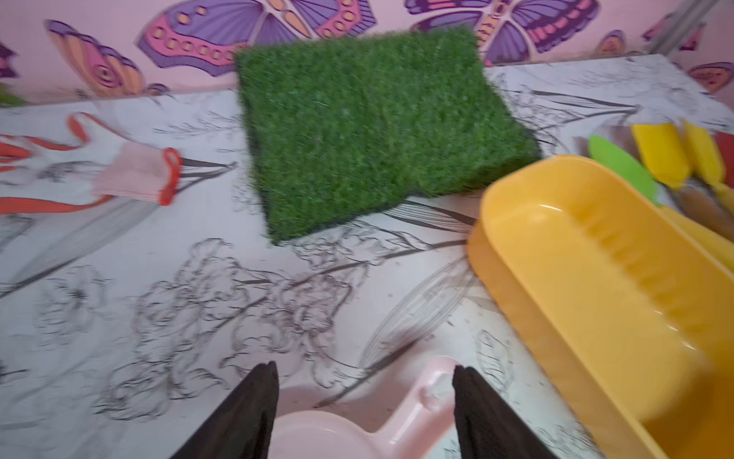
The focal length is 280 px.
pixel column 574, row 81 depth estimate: 45.8 centimetres
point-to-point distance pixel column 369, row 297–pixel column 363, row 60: 27.7 centimetres
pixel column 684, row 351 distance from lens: 25.3 centimetres
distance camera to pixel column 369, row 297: 26.1 centimetres
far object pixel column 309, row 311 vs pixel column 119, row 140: pixel column 119, row 140
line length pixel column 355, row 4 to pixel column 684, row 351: 49.5 centimetres
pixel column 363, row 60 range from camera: 35.6 centimetres
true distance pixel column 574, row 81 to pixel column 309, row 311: 53.4 centimetres
